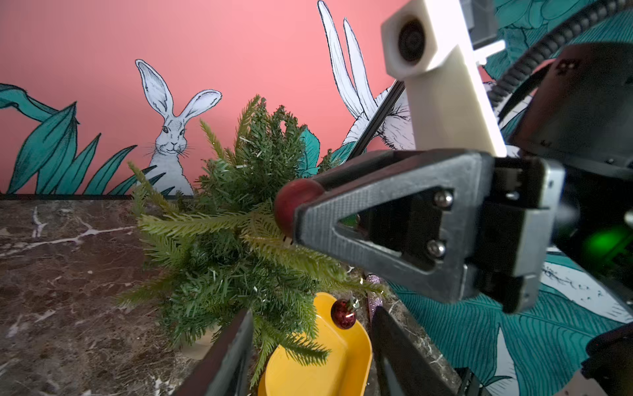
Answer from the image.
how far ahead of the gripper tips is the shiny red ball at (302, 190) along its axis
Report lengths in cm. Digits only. 2.5
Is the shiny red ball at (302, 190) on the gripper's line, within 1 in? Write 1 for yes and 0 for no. 0
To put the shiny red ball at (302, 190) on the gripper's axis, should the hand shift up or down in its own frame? up
